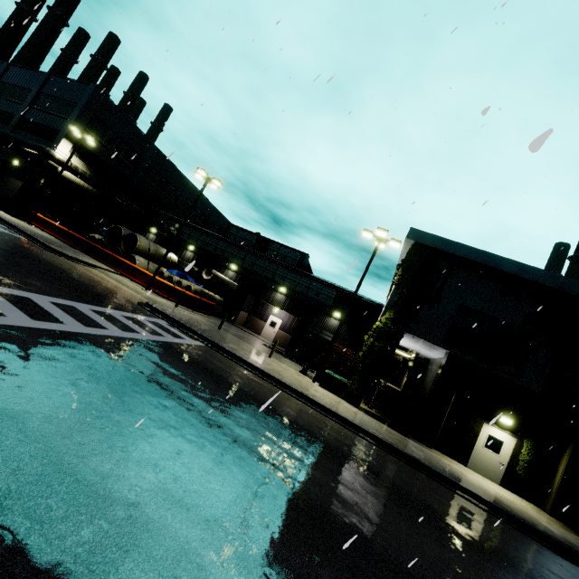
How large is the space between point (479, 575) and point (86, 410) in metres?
7.98

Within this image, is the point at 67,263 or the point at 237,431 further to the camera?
the point at 67,263

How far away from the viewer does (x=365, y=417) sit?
14.4 meters

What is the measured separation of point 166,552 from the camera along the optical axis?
307 cm

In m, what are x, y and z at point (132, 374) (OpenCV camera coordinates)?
(-3.71, 2.02, 6.85)

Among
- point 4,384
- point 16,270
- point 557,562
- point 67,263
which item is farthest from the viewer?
point 67,263

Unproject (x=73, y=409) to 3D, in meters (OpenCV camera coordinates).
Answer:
(-3.42, 1.90, 4.59)

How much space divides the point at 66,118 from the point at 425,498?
40496 millimetres

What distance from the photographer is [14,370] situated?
190 inches

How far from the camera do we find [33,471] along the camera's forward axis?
10.6 feet

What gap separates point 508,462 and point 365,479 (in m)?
11.5

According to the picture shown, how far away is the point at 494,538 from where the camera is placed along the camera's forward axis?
25.9 ft

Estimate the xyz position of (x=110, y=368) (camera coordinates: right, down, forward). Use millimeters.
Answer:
(-4024, 1783, 6520)

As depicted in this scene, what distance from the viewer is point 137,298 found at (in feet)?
56.6

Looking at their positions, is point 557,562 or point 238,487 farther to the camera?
point 557,562

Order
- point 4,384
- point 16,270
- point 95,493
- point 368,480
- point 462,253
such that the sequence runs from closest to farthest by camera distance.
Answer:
point 95,493 < point 4,384 < point 368,480 < point 16,270 < point 462,253

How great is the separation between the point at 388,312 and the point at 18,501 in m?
16.2

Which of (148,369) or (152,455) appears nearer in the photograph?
(152,455)

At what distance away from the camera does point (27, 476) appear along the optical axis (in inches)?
123

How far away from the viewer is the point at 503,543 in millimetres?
7898

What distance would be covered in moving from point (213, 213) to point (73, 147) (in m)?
23.7

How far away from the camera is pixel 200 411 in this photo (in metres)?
6.73

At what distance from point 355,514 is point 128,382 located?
542 cm
